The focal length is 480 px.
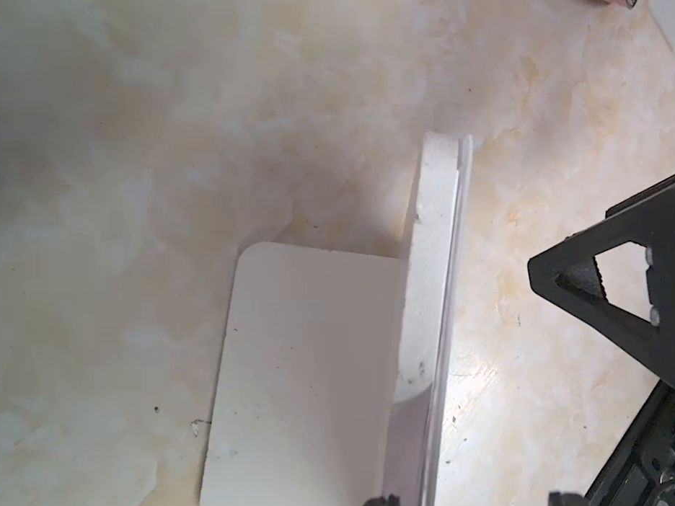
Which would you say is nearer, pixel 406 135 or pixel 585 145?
pixel 406 135

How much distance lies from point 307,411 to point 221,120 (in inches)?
6.66

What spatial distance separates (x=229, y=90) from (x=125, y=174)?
72 mm

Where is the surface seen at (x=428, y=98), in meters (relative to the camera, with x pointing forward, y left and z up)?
(0.344, -0.067, 0.105)

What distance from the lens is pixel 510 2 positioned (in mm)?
365

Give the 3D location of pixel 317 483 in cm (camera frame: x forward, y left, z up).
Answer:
(30.1, 0.9, -12.8)

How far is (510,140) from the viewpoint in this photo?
13.96 inches

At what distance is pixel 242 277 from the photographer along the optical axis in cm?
30.5

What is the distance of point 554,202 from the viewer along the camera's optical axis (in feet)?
1.176

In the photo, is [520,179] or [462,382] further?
[520,179]

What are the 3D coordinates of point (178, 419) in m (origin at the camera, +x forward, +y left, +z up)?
(0.295, 0.081, -0.085)

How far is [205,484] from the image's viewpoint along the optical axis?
292mm

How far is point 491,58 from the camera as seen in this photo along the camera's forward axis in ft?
1.173

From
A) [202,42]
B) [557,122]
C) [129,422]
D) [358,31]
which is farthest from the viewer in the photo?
[557,122]

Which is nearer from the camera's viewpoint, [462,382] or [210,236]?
[210,236]

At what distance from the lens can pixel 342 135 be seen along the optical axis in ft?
1.077

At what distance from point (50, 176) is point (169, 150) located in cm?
5.5

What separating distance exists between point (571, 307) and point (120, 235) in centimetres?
23.7

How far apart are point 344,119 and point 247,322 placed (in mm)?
135

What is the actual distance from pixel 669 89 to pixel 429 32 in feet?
0.808

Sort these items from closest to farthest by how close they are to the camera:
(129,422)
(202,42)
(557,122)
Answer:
(129,422) → (202,42) → (557,122)

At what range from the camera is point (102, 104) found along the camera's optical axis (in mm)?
303

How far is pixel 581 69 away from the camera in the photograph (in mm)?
375
